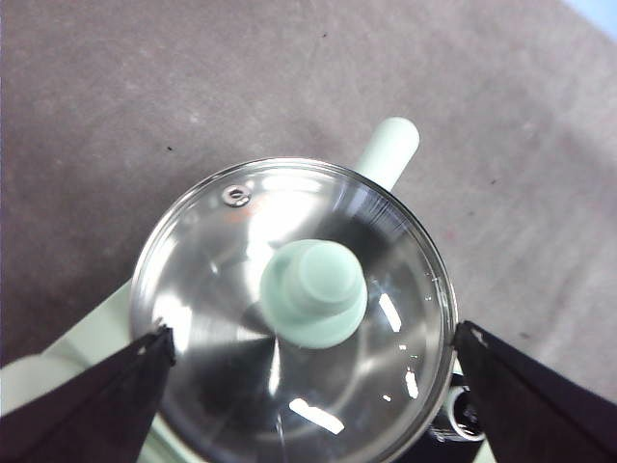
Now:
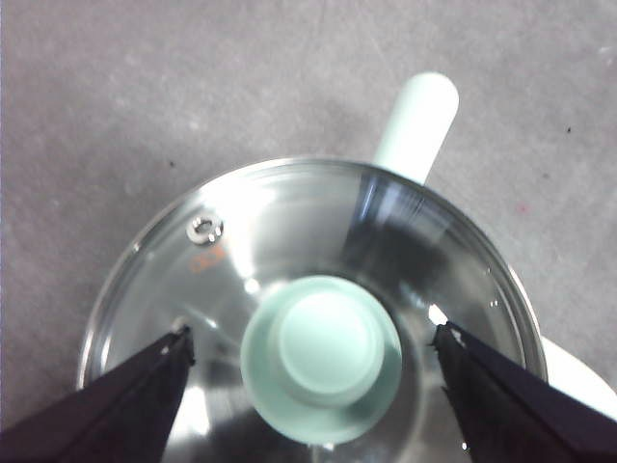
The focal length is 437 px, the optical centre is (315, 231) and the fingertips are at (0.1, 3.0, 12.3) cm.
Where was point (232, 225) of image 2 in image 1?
[256, 197]
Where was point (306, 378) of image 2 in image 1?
[314, 289]
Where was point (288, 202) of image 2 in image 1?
[297, 189]
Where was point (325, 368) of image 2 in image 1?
[327, 286]
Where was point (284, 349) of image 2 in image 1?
[303, 270]
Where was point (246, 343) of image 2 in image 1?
[265, 273]
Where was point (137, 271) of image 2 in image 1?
[182, 214]
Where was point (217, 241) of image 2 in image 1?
[243, 206]
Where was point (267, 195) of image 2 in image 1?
[283, 181]
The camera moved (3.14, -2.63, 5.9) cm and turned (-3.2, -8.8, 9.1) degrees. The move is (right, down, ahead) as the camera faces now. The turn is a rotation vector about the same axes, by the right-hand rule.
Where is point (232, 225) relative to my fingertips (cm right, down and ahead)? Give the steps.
In image 1: (256, 197)
Lens distortion: small
Corrected for the turn = (256, 197) rotated by (3.2, 8.8, -9.1) degrees = (317, 177)
Shift in x = 317 − 232 = 85 px
Pixels from centre = 317 − 315 = 2 px
Depth = (focal length × move right − pixels from centre × move ahead) / shift = (437 × 3.14 − 2 × 5.9) / 85 = (1372.18 − 11.8) / 85 = 1360.38 / 85 = 16.0 cm
Right of the camera = (x − centre x) × depth / focal length = (232 − 315) × 16.0 / 437 = -3.0 cm
Down from the camera = (y − centre y) × depth / focal length = (225 − 231) × 16.0 / 437 = -0.2 cm
Offset = (right, down, depth) − fingertips = (-3.0, -0.2, 16.0) − (0.1, 3.0, 12.3) = (-3.1, -3.2, 3.7) cm
If I closed now, would that point be between the fingertips? no
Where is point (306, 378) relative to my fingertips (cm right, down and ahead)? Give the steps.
In image 1: (314, 289)
Lens distortion: small
Corrected for the turn = (314, 289) rotated by (3.2, 8.8, -9.1) degrees = (389, 259)
Shift in y = 259 − 378 = -119 px
Pixels from centre = 259 − 231 = 28 px
Depth = (focal length × move down − pixels from centre × move ahead) / shift = (437 × (-2.63) − 28 × 5.9) / (-119) = (-1149.31 − 165.2) / (-119) = -1314.51 / (-119) = 11.0 cm
Right of the camera = (x − centre x) × depth / focal length = (306 − 315) × 11.0 / 437 = -0.2 cm
Down from the camera = (y − centre y) × depth / focal length = (378 − 231) × 11.0 / 437 = 3.7 cm
Offset = (right, down, depth) − fingertips = (-0.2, 3.7, 11.0) − (0.1, 3.0, 12.3) = (-0.3, 0.7, -1.3) cm
If I closed now, would that point be between the fingertips? yes
